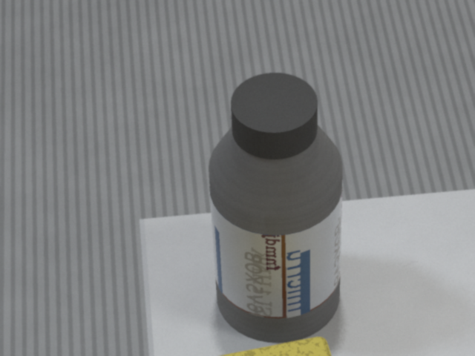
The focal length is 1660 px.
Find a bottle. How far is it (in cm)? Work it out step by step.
Location: (276, 213)
Opposite edges: (211, 208), (341, 208)
Span in pixels = 341 − 211 = 130 px
Actual span ≈ 4.7 cm
Depth = focal length × actual span ÷ span in pixels = 1660 × 4.7 ÷ 130 = 60.0 cm
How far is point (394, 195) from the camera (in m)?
1.674
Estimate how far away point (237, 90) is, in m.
0.576
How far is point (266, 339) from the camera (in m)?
0.629
